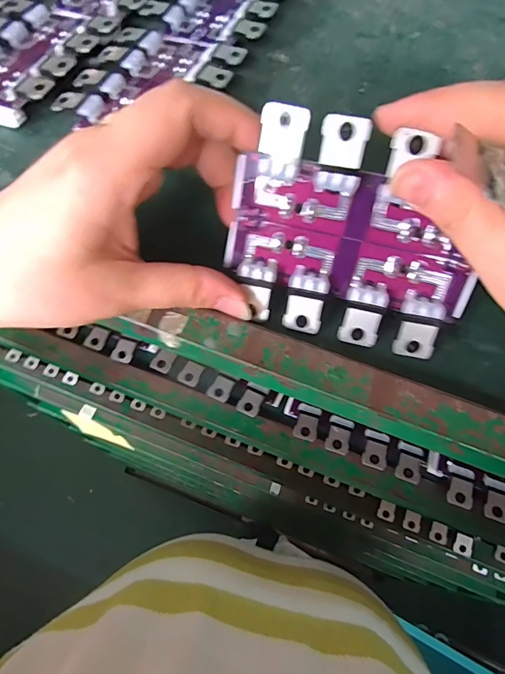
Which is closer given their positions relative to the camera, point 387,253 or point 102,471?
point 387,253

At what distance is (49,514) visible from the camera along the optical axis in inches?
53.67

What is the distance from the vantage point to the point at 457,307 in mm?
184

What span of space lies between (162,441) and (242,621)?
0.36 metres

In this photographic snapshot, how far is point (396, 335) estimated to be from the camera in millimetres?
187

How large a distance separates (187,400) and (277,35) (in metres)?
0.28

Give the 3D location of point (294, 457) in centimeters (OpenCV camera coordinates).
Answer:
(3.0, 8.8, 30.4)

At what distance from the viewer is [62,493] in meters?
1.39

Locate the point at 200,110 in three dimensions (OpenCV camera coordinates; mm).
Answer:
(-19, -82, 152)

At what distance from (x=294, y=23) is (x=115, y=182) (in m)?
0.27

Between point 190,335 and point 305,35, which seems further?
point 305,35

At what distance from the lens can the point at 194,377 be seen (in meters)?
0.31

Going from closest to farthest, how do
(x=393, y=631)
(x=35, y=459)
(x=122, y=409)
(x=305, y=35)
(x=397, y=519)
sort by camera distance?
(x=393, y=631), (x=305, y=35), (x=397, y=519), (x=122, y=409), (x=35, y=459)

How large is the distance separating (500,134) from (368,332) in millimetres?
89

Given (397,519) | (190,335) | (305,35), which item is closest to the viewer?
(190,335)

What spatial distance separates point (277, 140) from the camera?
16.2cm

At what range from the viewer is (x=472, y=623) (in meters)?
1.29

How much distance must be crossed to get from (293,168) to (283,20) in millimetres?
230

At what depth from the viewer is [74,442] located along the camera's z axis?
1427 millimetres

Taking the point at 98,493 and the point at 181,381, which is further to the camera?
the point at 98,493

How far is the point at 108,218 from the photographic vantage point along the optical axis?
0.15 m

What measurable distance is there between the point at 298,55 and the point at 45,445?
143.1 centimetres

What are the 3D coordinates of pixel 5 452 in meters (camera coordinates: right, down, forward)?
(-0.794, 0.371, 1.342)
